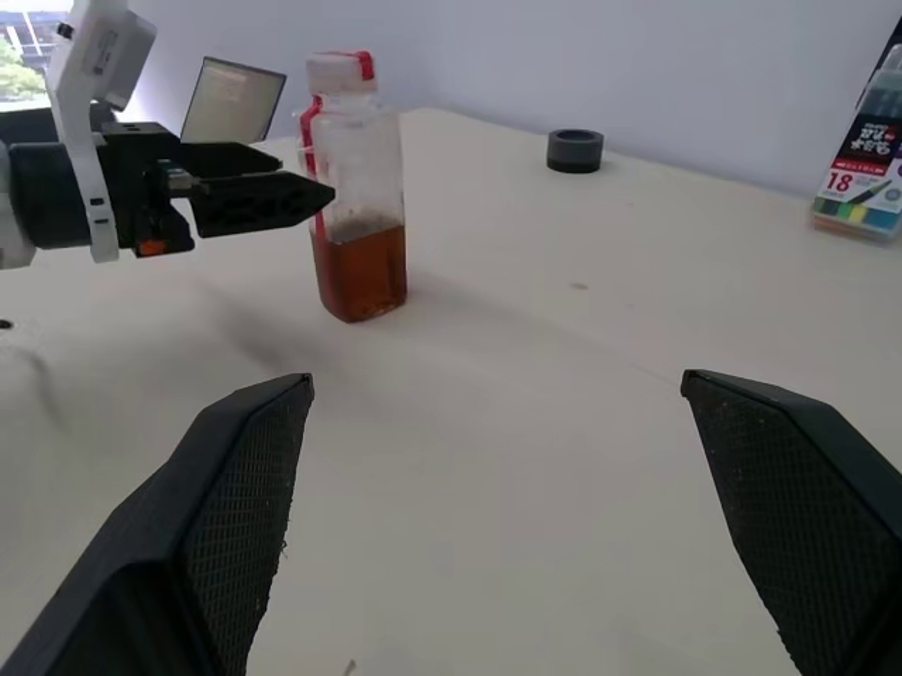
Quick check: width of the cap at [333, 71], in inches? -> 0.8in
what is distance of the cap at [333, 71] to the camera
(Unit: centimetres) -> 30.5cm
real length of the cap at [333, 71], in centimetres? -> 3.7cm
